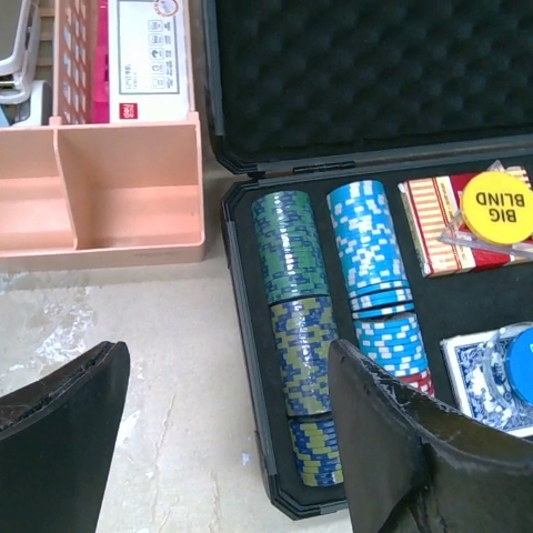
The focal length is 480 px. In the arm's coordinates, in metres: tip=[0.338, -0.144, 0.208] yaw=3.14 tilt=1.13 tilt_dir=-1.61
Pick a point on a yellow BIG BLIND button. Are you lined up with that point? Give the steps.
Yellow BIG BLIND button: at (498, 200)
Spot straight below the gripper: (214, 387)
Error right in the image ~ 0.175 m
Error up in the image ~ 0.111 m
Image right, in the arm's axes = (cos(yaw), sin(yaw)) = (cos(3.14), sin(3.14)) = (-1.000, 0.002)
Image up, in the arm's axes = (-sin(yaw), cos(yaw)) = (-0.002, -1.000)
Move = error right * image right + error up * image up = 0.175 * (-1.000, 0.002) + 0.111 * (-0.002, -1.000) = (-0.175, -0.111) m
Target = tip + move = (0.338, -0.144) + (-0.175, -0.111) = (0.163, -0.255) m
Length of the move = sqrt((-0.175)**2 + (-0.111)**2) = 0.207 m
Lined up (within 0.02 m)? 0.207 >= 0.02, so no
